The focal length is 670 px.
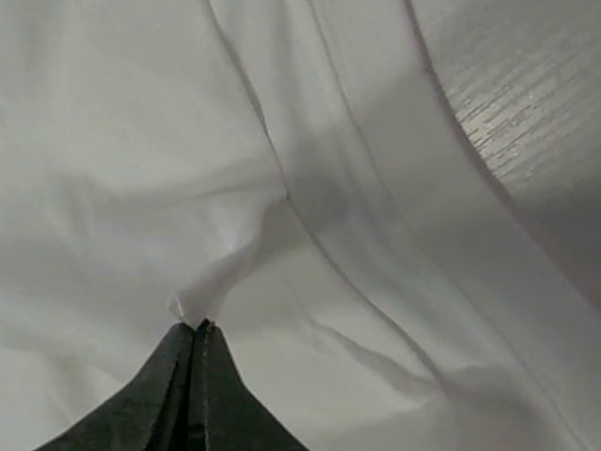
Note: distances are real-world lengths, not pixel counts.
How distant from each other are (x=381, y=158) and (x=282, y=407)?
0.083m

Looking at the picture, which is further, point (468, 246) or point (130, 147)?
point (130, 147)

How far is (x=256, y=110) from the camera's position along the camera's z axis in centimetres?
18.0

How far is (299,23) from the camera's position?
0.552ft

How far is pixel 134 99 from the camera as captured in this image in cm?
20.1

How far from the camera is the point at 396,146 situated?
162mm

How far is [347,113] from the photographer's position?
0.546 ft

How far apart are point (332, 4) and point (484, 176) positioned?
2.13 inches

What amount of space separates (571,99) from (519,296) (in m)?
0.043

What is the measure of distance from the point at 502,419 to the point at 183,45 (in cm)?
12.7

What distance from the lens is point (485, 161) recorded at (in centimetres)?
15.2

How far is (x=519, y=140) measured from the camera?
0.484 ft

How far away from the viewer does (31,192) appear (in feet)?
0.793

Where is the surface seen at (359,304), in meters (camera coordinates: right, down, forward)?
(0.015, 0.021, 0.176)

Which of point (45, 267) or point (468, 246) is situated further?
point (45, 267)

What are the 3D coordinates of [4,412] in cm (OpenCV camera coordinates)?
(-14.3, 9.1, 30.7)

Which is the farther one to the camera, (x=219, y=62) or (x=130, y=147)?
(x=130, y=147)

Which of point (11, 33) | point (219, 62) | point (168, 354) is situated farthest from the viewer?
point (11, 33)

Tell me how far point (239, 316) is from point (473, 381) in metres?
0.070

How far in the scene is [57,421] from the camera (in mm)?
272

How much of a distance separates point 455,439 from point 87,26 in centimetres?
16.0

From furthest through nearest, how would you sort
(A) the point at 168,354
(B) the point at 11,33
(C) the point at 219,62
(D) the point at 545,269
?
(B) the point at 11,33, (C) the point at 219,62, (D) the point at 545,269, (A) the point at 168,354

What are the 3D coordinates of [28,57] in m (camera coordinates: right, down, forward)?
(-0.095, -0.059, 0.226)
